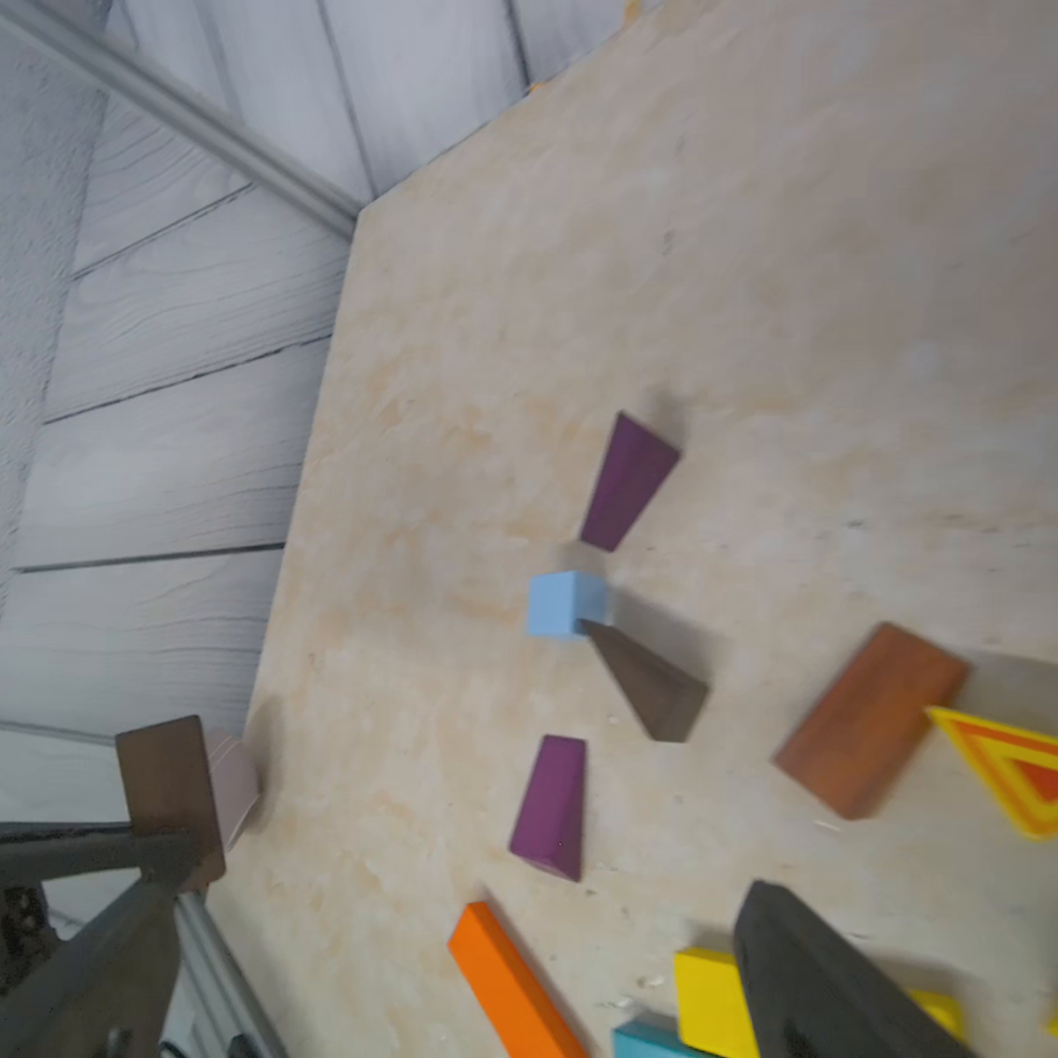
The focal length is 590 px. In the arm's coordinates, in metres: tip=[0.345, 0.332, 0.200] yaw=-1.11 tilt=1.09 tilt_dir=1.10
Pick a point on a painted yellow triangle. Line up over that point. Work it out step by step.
Painted yellow triangle: pixel (1057, 784)
Spot straight below the gripper: (862, 837)
Offset right in the picture ≈ 0.057 m
Offset up in the picture ≈ 0.018 m
Picture right, in the arm's axes = (cos(yaw), sin(yaw)) = (cos(-1.11), sin(-1.11)) = (0.445, -0.896)
Picture up, in the arm's axes = (-sin(yaw), cos(yaw)) = (0.896, 0.445)
Move = offset right * picture right + offset up * picture up = 0.057 * (0.445, -0.896) + 0.018 * (0.896, 0.445) = (0.041, -0.043) m
Target = tip + move = (0.345, 0.332) + (0.041, -0.043) = (0.386, 0.289) m
Distance to move = sqrt(0.041^2 + (-0.043)^2) = 0.059 m
Lined up before the move (within 0.02 m)? 0.059 >= 0.02, so no
